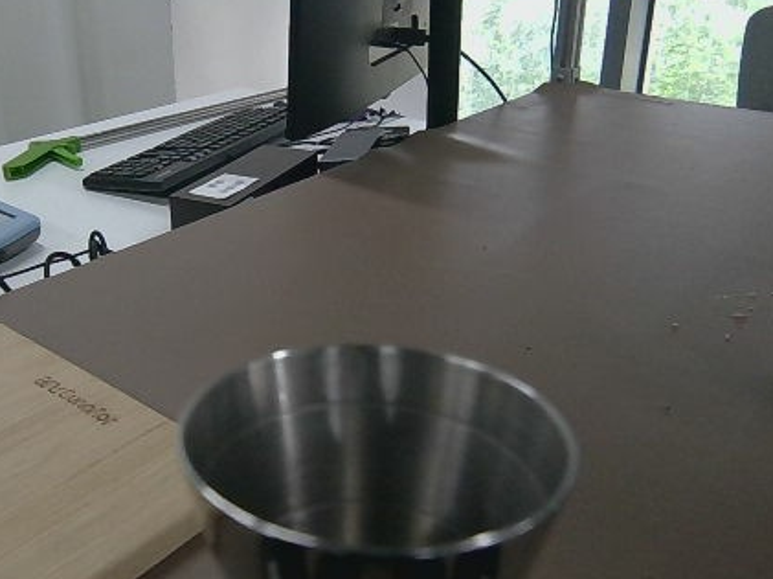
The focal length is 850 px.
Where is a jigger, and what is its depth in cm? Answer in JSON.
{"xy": [382, 488], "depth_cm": 17.2}
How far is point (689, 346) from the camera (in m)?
0.574
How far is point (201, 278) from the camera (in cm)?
68.0
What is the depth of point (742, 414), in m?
0.498
